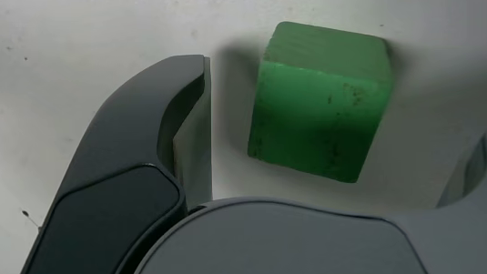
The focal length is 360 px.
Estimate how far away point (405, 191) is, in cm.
15.6
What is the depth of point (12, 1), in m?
0.178
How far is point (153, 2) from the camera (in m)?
0.151
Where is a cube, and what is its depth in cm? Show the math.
Position in the image: (320, 100)
Opposite edges: (256, 82), (382, 115)
Apparent size = √((382 − 256)² + (115 − 82)²) = 130 px
Actual size ≈ 3.6 cm
Depth = focal length × actual size / apparent size = 360 × 3.6 / 130 = 10.0 cm
